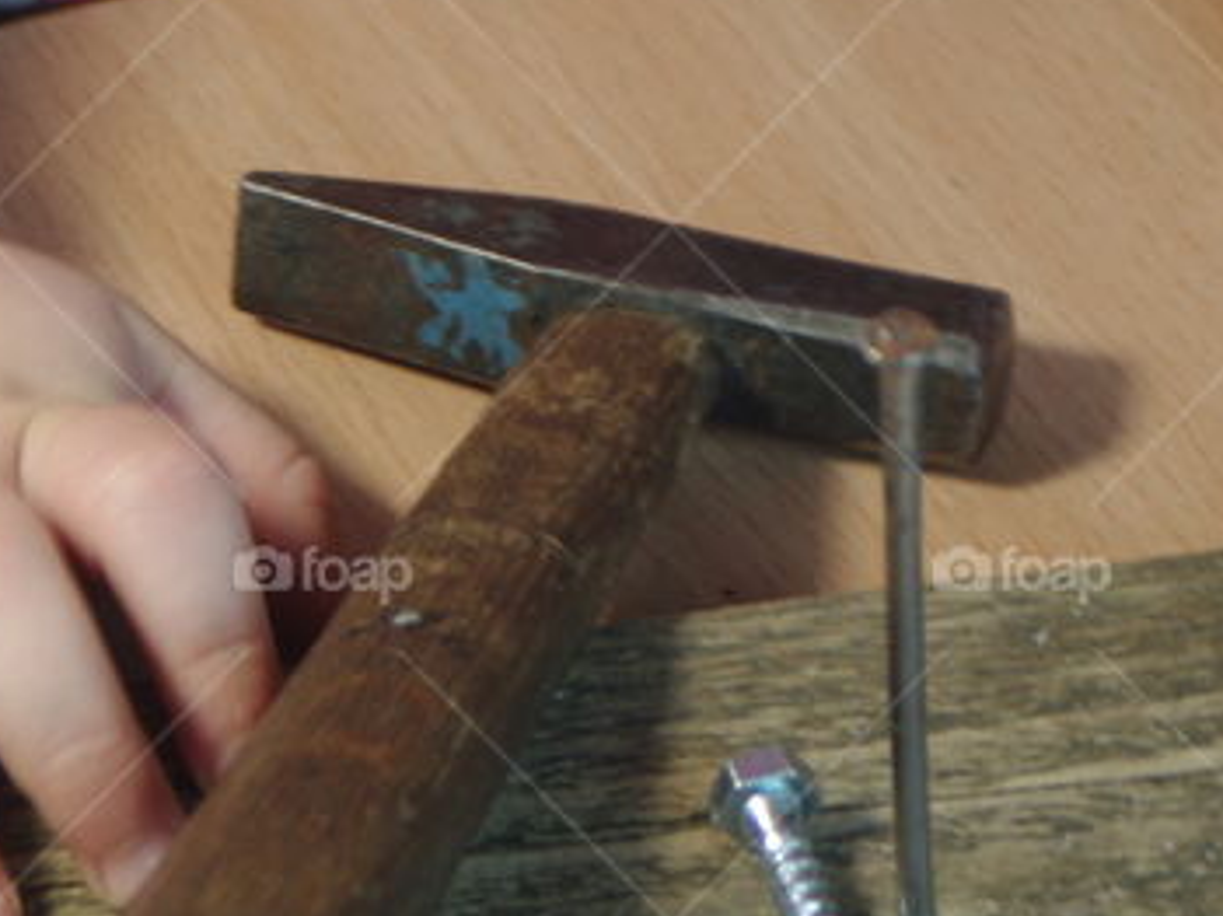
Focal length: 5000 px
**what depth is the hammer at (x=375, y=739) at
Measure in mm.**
approximately 580 millimeters

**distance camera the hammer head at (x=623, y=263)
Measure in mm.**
approximately 687 millimeters

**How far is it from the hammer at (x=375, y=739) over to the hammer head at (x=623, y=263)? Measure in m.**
approximately 0.127 meters

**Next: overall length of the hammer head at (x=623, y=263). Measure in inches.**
approximately 4.2 inches

